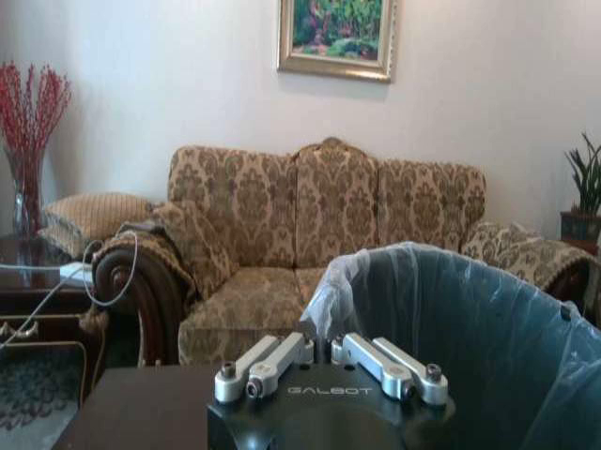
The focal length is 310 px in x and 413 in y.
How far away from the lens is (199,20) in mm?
1983

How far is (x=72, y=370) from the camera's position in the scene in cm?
163.4

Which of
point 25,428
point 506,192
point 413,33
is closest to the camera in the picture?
point 25,428

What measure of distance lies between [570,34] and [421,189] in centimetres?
165.6

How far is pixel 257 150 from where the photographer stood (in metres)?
2.128

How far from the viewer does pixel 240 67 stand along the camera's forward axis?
2.057 m

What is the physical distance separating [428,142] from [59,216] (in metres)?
2.366

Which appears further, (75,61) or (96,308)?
(75,61)

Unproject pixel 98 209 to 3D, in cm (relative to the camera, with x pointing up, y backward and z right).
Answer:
(6.5, -159.3, -108.3)

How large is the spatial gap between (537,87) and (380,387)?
9.855ft

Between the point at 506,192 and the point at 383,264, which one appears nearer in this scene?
the point at 383,264

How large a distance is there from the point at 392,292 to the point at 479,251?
1.913 meters

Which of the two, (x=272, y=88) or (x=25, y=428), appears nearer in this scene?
(x=25, y=428)

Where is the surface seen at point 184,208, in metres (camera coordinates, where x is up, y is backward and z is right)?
(0.064, -1.480, -0.581)

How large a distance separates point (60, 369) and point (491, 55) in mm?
3228

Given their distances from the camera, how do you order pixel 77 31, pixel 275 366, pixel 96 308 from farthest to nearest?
pixel 77 31 > pixel 96 308 > pixel 275 366

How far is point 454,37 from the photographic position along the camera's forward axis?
7.360ft

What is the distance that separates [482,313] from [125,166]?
88.03 inches

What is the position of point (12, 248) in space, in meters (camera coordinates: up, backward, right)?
(-0.093, -1.595, -1.534)

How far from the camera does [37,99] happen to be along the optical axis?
1.844 metres

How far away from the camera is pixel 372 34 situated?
2.149 meters

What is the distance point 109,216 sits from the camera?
157.9cm

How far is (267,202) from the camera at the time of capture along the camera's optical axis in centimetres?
186.1
